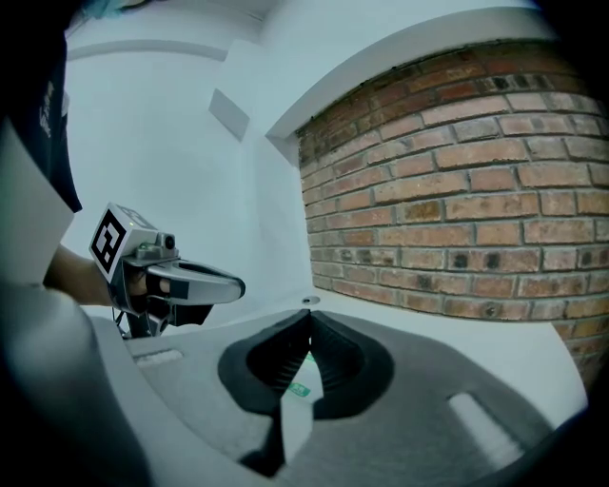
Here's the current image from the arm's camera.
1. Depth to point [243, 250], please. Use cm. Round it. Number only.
59
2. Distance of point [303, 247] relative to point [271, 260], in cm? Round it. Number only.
15
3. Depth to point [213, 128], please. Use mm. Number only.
496
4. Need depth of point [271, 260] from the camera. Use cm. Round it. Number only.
53
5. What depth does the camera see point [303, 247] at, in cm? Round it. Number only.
61
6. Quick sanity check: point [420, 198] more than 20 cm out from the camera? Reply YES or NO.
YES.
